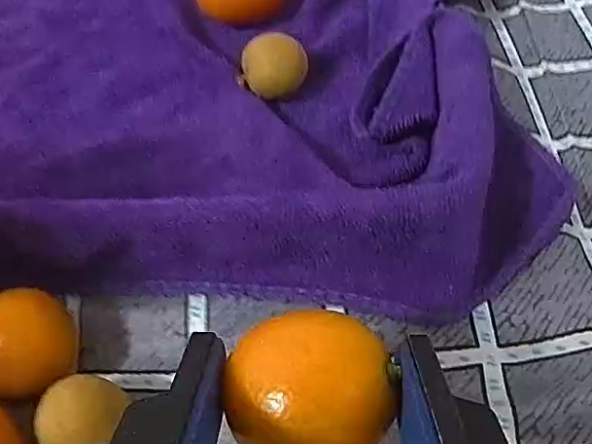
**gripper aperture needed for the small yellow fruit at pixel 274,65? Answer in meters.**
Close to 0.024 m.

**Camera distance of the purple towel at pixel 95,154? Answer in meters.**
The camera is 0.217 m from the purple towel at pixel 95,154.

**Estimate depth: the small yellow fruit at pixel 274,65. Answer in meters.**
About 0.213 m from the camera.

